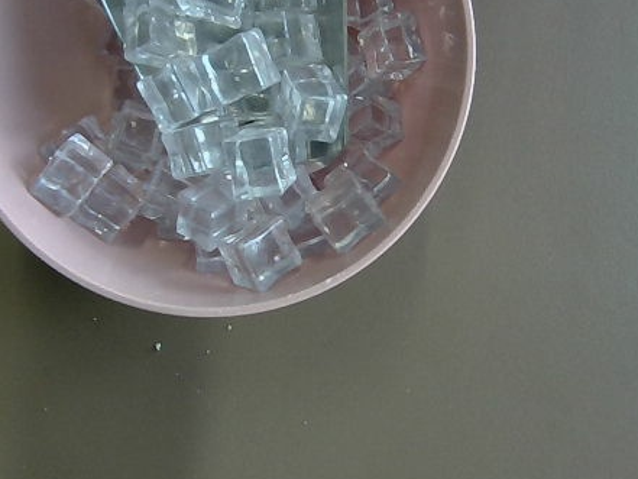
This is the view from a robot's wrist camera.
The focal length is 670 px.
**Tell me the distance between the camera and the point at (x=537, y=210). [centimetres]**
35.1

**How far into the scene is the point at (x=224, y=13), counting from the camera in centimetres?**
25.2

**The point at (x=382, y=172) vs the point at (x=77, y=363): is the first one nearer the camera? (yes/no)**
Yes.

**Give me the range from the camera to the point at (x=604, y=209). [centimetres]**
35.2

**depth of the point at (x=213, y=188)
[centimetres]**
26.2

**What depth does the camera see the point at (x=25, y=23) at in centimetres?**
28.1

